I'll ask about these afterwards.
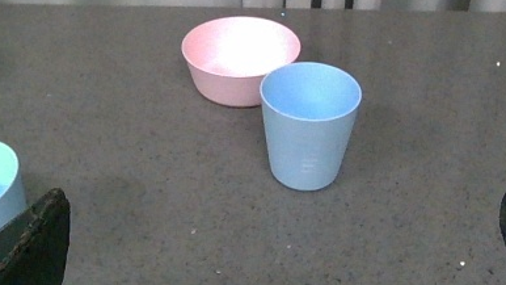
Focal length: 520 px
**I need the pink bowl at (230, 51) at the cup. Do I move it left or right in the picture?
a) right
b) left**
a

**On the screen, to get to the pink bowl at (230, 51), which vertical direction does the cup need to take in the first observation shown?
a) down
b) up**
b

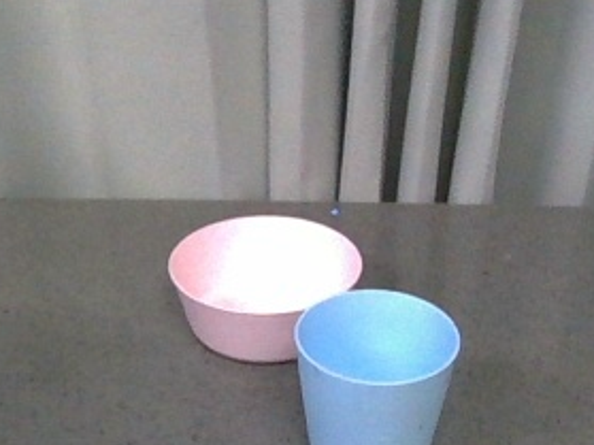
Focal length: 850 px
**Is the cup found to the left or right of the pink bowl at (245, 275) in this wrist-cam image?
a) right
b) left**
a

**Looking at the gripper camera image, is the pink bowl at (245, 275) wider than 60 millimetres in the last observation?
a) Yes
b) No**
a

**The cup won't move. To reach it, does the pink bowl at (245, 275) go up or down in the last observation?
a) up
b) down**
b

